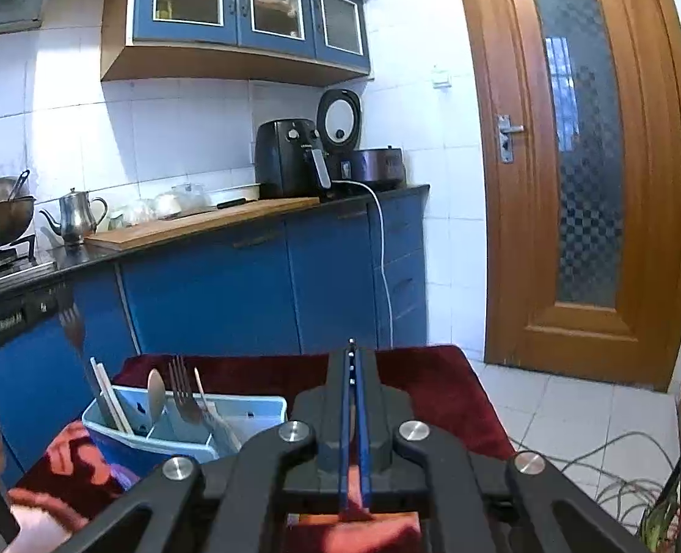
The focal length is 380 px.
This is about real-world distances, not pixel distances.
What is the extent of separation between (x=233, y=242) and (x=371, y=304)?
62.9 cm

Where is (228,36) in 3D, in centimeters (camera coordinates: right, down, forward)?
(-35.6, -74.2, 95.6)

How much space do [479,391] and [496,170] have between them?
109.5 cm

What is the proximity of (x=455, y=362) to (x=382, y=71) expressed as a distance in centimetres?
142.0

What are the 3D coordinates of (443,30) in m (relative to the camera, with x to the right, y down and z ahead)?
(0.416, -1.001, 1.249)

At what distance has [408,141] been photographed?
1.52 metres

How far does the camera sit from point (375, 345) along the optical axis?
140.4 cm

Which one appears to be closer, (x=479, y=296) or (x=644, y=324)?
(x=644, y=324)

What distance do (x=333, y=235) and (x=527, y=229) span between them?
29.02 inches

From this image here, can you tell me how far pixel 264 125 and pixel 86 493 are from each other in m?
1.22

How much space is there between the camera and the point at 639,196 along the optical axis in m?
0.97

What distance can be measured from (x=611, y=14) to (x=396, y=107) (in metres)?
1.01

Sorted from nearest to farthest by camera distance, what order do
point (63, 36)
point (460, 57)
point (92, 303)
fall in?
point (92, 303)
point (63, 36)
point (460, 57)

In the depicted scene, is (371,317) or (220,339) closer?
(220,339)

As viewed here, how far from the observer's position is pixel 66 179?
3.015 feet

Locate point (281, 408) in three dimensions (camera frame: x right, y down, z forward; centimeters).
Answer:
(-5.0, 11.1, 30.1)

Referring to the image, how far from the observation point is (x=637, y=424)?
935 millimetres

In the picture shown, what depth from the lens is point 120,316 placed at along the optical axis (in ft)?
2.22

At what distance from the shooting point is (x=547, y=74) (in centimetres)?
104.8

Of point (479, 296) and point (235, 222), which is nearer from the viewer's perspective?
point (235, 222)

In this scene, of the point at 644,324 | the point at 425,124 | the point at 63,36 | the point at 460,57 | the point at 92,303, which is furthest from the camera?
the point at 425,124

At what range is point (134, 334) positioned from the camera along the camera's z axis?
70.6 centimetres

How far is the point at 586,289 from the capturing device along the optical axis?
1.20m
